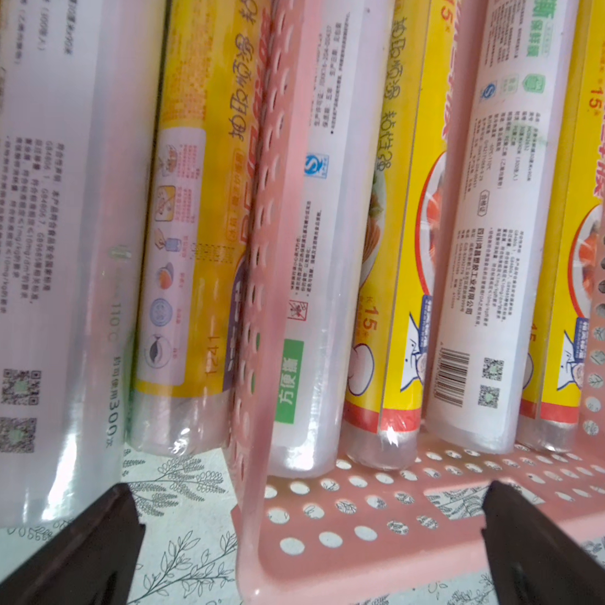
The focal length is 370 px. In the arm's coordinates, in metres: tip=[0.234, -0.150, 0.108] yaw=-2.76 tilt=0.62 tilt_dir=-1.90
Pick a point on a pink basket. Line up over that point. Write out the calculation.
Pink basket: at (346, 537)
Where the gripper would land: (256, 417)
Error right in the image ≈ 0.026 m
Error up in the image ≈ -0.037 m
Image right, in the arm's axes = (cos(yaw), sin(yaw)) = (cos(-2.76), sin(-2.76)) = (-0.928, -0.372)
Image up, in the arm's axes = (-sin(yaw), cos(yaw)) = (0.372, -0.928)
Move = error right · image right + error up · image up = 0.026 · (-0.928, -0.372) + (-0.037) · (0.372, -0.928) = (-0.038, 0.025) m
Goal = tip + move = (0.234, -0.150) + (-0.038, 0.025) = (0.196, -0.125) m
Length of the move = √((-0.038)² + 0.025²) = 0.045 m
Already lined up (within 0.02 m)? 0.045 ≥ 0.02, so no
